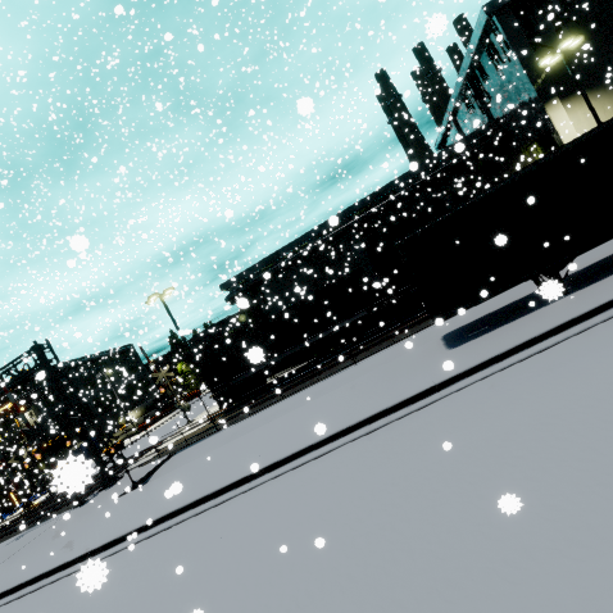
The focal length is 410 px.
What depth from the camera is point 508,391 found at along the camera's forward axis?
8.15 m

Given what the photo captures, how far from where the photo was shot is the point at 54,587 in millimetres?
10937

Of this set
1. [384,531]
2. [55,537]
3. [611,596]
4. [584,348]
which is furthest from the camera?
[55,537]

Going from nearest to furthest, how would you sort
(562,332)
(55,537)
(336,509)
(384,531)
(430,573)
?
(430,573), (384,531), (336,509), (562,332), (55,537)

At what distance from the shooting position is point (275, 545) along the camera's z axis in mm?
6925

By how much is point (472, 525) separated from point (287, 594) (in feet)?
8.72

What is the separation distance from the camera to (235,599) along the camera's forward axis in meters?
5.98

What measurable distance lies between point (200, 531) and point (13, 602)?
7.44m

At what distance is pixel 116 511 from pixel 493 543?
49.3 ft

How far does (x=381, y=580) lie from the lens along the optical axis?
4.80 meters

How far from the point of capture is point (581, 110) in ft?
94.1

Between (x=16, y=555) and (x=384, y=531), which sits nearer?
(x=384, y=531)

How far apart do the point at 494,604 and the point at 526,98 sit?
118 feet

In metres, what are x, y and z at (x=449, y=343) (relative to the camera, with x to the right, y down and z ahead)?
(4.66, 1.24, 13.44)

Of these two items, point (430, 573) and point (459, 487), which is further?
point (459, 487)

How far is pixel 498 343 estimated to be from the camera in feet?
35.1

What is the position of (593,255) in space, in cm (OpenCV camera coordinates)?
(1112, -191, 1621)

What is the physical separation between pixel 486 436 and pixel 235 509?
609cm

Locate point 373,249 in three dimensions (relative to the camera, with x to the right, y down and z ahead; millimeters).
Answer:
(5443, -4530, 33780)

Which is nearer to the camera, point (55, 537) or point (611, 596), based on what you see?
point (611, 596)

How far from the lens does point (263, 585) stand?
5.95 meters

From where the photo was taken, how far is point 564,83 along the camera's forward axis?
2876 cm

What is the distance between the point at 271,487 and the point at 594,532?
722 cm
